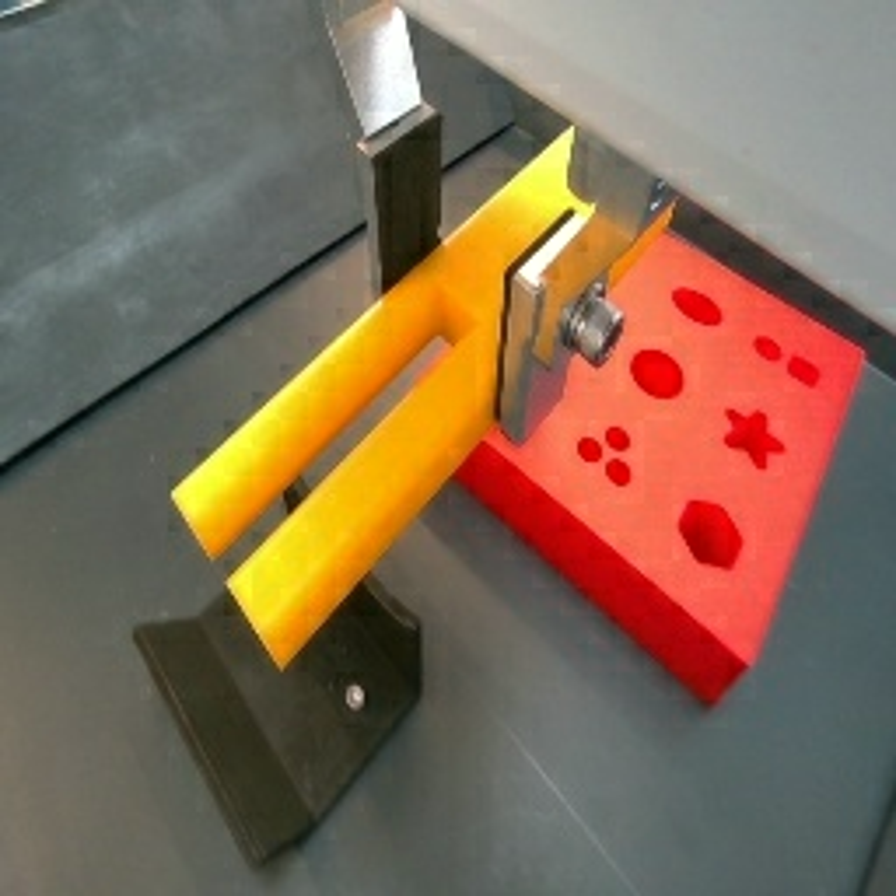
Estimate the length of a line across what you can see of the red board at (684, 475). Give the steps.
True span ≈ 23.3 cm
Edge pixels: (584, 591), (814, 327)
Apparent span = √((814 − 584)² + (591 − 327)²) = 350 px
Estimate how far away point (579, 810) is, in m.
0.291
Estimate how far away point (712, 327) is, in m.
0.397
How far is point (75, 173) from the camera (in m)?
0.407
